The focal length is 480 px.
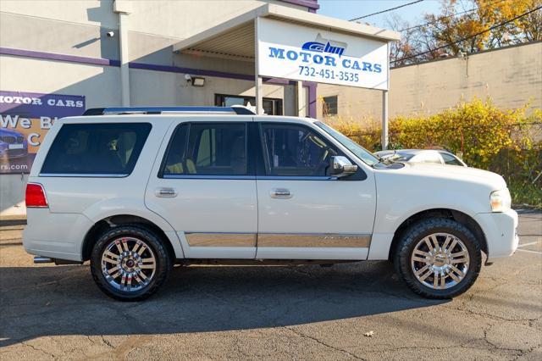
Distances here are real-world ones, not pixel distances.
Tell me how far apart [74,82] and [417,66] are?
70.3 feet

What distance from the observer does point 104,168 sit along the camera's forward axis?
5.13 m

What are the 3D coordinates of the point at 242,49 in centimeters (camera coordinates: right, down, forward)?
(-76, -349, 1279)

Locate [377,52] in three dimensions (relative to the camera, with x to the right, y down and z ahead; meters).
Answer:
(2.72, -3.29, 12.27)

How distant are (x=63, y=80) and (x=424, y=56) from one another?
118ft

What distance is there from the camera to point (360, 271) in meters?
6.15

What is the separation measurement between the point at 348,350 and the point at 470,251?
1.83m

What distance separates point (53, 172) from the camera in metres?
5.13

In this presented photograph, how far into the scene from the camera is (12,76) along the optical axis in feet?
33.8

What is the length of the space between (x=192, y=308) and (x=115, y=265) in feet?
3.12

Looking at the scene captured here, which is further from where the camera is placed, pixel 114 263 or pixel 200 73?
pixel 200 73

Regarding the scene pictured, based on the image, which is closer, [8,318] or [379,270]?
[8,318]

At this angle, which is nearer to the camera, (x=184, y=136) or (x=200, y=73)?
(x=184, y=136)

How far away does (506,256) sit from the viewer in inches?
193

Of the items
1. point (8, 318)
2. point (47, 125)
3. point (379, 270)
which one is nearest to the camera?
point (8, 318)

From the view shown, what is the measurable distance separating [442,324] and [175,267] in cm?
358

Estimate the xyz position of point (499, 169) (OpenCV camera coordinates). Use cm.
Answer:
(681, -34, 1430)

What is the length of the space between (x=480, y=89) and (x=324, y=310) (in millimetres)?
23216

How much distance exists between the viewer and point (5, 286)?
5.77 m

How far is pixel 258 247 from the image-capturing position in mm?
5012

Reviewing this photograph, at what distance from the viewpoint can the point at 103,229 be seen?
17.3 feet

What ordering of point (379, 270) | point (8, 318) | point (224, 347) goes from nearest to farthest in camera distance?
1. point (224, 347)
2. point (8, 318)
3. point (379, 270)

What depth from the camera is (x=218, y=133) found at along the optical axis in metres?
5.17
